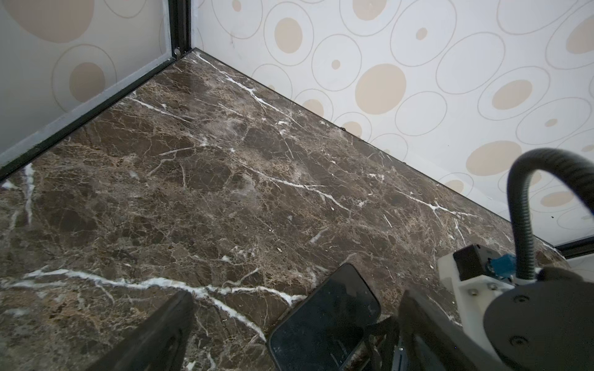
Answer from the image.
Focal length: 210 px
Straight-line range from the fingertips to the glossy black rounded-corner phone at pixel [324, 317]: 181 millimetres.
